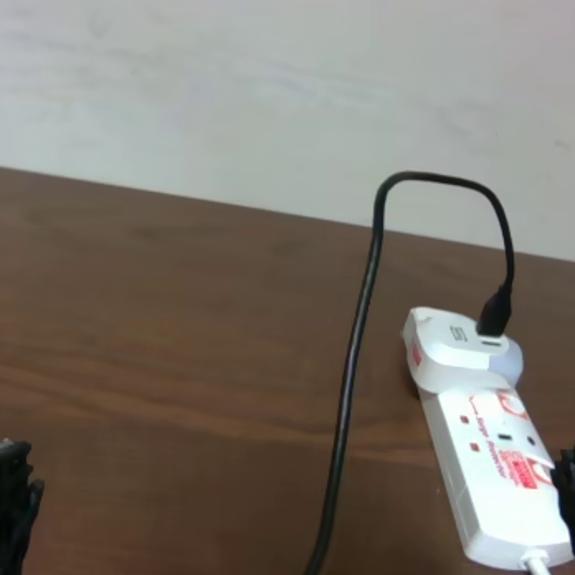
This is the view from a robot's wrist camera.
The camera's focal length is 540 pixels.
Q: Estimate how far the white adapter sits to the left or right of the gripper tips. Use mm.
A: right: 114
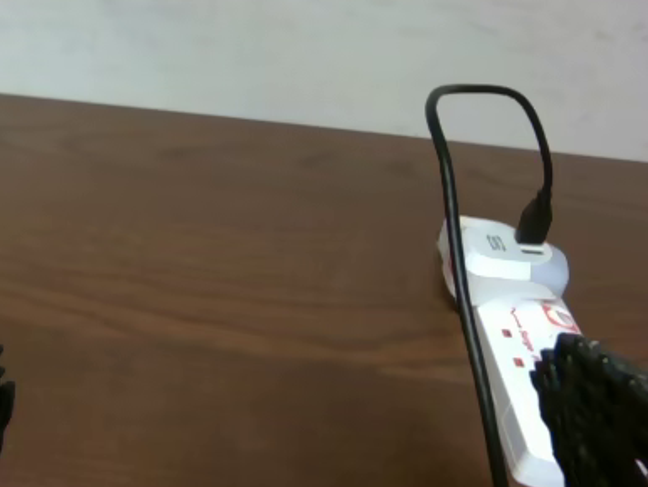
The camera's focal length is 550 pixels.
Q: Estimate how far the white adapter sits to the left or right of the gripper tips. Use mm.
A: right: 150
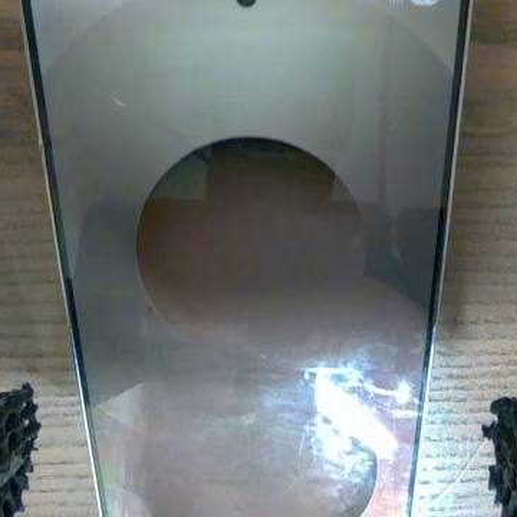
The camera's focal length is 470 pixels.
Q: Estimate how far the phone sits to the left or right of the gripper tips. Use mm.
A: left: 4
